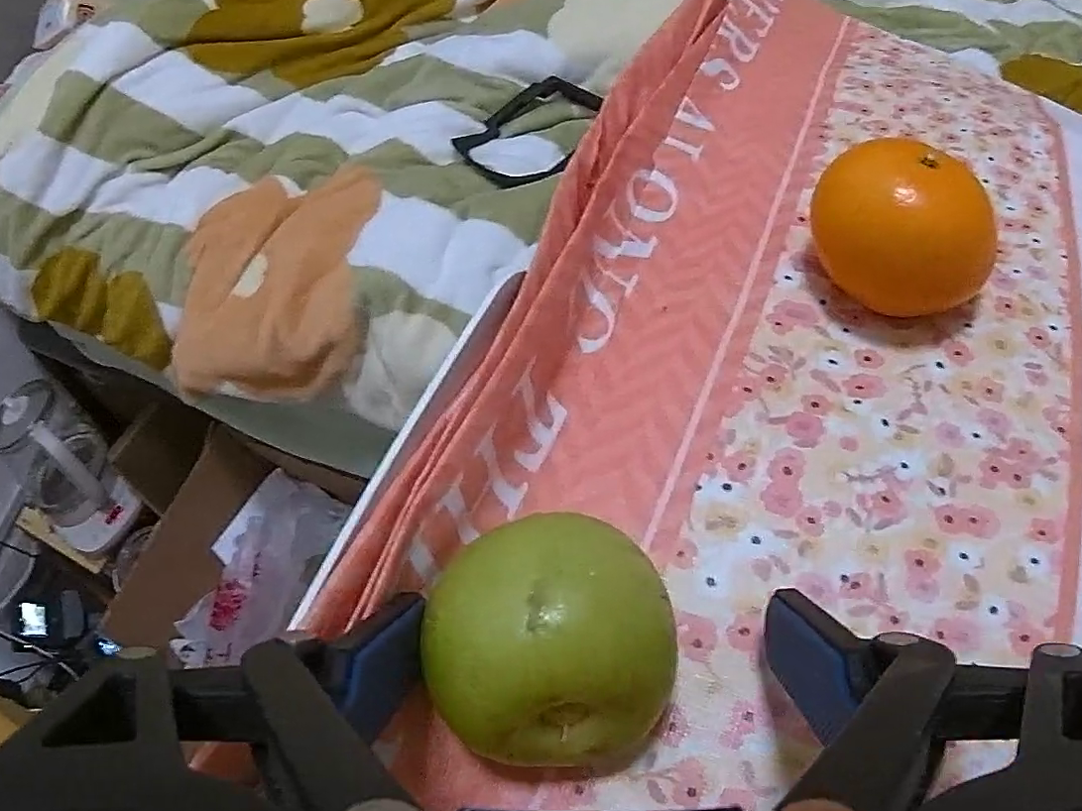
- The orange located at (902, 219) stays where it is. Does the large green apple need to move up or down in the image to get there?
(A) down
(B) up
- B
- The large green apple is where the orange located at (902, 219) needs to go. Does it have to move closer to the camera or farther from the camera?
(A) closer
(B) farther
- A
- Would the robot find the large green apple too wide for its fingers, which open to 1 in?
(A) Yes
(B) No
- A
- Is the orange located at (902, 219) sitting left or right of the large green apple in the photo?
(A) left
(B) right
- B
